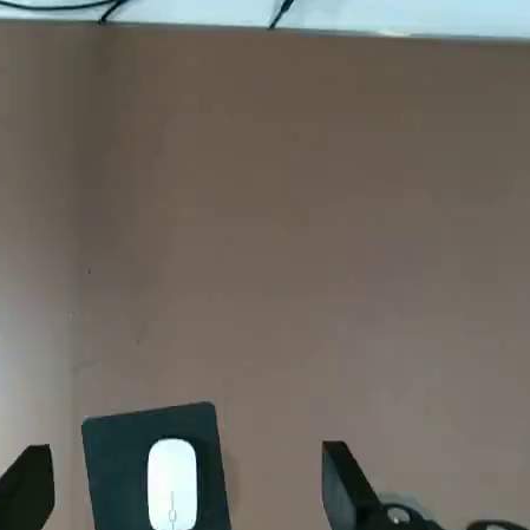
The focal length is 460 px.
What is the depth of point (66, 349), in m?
0.555
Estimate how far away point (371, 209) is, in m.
0.572
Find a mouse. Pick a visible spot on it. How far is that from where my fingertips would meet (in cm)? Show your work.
Where the fingertips would meet: pixel (191, 445), depth ≈ 15.6 cm
Mouse: pixel (174, 483), depth ≈ 51.6 cm
Ahead = object depth - fingertip depth = 51.6 - 15.6 = 36.0 cm
Right of the fingertips ≈ -3.9 cm
Down from the fingertips ≈ 17.0 cm
Straight-line distance = √(ahead² + right² + down²) = √(36.0² + (-3.9)² + 17.0²) = 40.0 cm
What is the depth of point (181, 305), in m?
0.561
